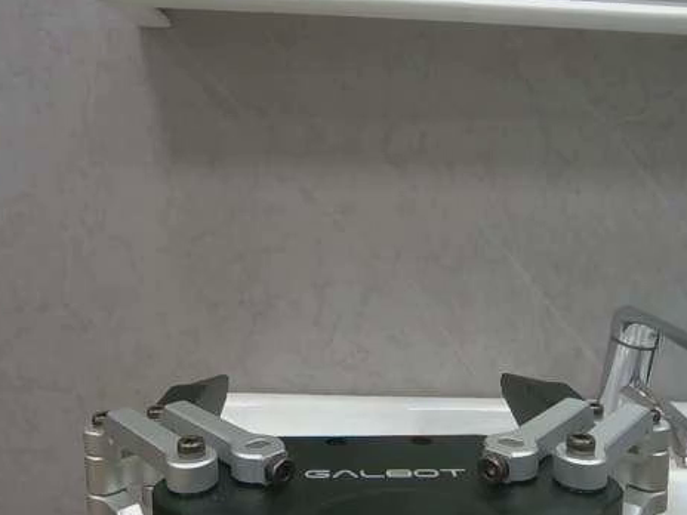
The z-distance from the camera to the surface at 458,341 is 61.8 cm.
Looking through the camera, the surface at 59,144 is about 55.8 cm away.
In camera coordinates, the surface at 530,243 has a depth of 59.8 cm.
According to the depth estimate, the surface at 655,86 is 57.1 cm from the camera.
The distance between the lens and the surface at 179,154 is 56.4 cm.
